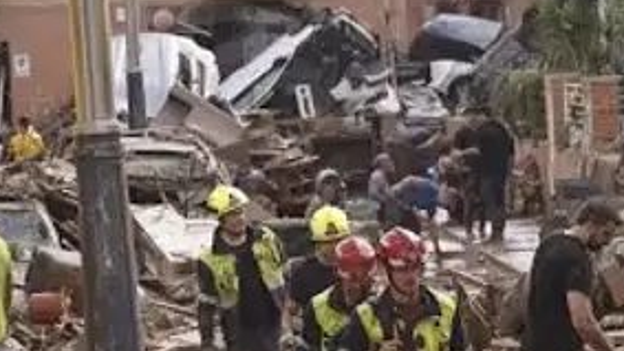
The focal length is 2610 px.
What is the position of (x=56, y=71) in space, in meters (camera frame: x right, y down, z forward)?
(-5.27, -2.14, 54.14)

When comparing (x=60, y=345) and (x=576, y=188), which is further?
(x=576, y=188)

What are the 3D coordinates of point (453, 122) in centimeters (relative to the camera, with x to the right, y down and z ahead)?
(197, -74, 3647)

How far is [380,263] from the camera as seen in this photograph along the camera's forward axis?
11468 millimetres

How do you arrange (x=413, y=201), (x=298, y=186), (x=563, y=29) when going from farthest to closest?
(x=563, y=29)
(x=298, y=186)
(x=413, y=201)

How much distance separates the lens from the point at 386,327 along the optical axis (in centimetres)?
1099

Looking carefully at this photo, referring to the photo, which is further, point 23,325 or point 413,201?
point 413,201

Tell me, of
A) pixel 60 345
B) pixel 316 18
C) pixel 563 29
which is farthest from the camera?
pixel 316 18

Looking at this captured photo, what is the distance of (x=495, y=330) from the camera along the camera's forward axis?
16577mm

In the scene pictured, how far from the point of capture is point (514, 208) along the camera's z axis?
33703 millimetres

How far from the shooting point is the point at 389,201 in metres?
26.8

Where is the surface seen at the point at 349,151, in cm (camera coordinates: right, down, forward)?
(54, -35, 3749)

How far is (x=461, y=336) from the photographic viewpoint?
11020 millimetres

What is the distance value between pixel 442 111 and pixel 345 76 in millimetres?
3731

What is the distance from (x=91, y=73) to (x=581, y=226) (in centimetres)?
276

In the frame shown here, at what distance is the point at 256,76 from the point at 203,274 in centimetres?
2988

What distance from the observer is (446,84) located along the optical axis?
149ft

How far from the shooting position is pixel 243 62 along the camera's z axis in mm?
49824

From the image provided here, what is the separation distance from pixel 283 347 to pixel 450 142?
20.1 m

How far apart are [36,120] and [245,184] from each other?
766 inches

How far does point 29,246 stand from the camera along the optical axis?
68.0 ft

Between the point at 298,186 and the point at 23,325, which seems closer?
the point at 23,325

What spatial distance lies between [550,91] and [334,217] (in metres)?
20.8
